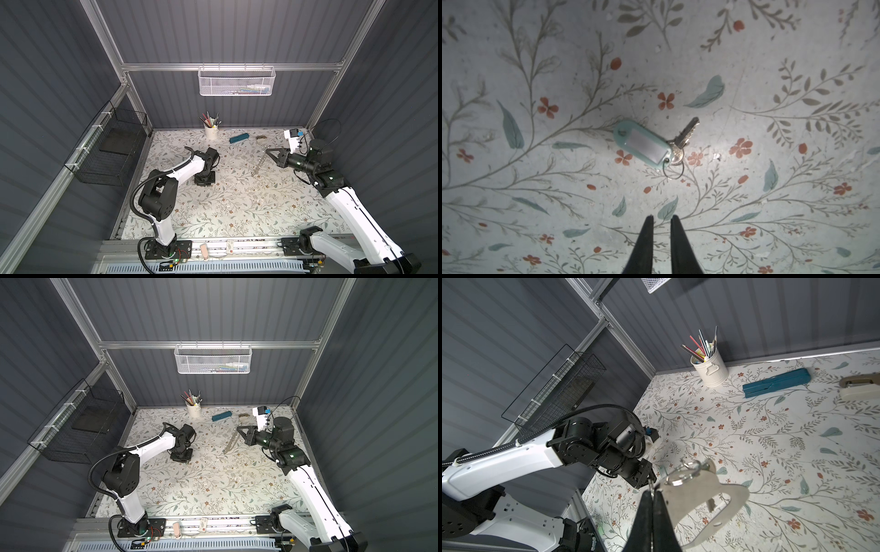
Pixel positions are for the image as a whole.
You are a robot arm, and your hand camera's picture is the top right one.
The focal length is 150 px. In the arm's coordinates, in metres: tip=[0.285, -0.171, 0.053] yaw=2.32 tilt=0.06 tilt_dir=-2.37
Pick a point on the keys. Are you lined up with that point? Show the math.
Keys: at (683, 137)
Spot straight below the gripper: (659, 179)
Error right in the picture ~ 0.018 m
Error up in the picture ~ 0.039 m
Picture right, in the arm's axes = (cos(yaw), sin(yaw)) = (cos(2.32), sin(2.32)) = (-0.681, 0.732)
Picture up, in the arm's axes = (-sin(yaw), cos(yaw)) = (-0.732, -0.681)
Move = error right * picture right + error up * picture up = 0.018 * (-0.681, 0.732) + 0.039 * (-0.732, -0.681) = (-0.041, -0.013) m
New position = tip + move = (0.285, -0.171) + (-0.041, -0.013) = (0.244, -0.184) m
Distance to move = sqrt((-0.041)**2 + (-0.013)**2) = 0.043 m
Lined up (within 0.02 m)? 0.043 >= 0.02, so no
